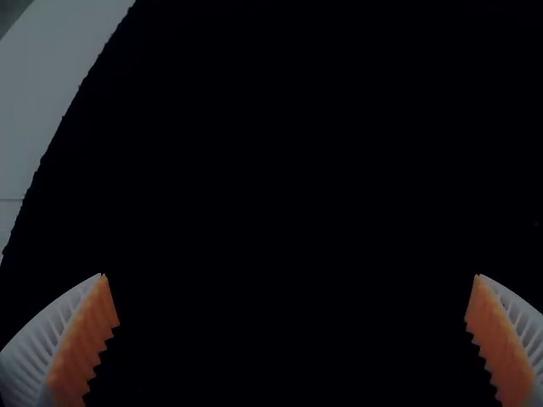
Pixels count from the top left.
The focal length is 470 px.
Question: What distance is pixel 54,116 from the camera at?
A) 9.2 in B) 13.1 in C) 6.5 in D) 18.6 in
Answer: B)

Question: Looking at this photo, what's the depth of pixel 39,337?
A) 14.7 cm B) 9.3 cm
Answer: B)

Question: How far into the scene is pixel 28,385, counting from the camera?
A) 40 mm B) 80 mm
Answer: B)

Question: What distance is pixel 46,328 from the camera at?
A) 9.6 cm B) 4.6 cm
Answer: A)

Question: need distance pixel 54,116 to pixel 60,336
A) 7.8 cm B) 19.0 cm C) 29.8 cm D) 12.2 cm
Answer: C)

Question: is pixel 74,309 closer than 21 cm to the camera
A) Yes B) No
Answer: A)

